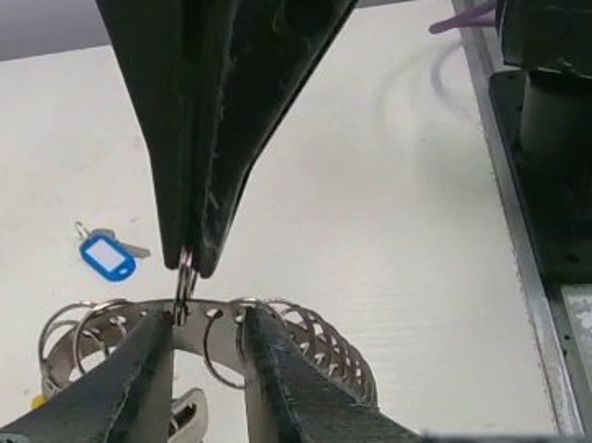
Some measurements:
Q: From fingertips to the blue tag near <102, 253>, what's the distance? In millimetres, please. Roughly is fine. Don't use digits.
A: Two hundred ninety-four millimetres
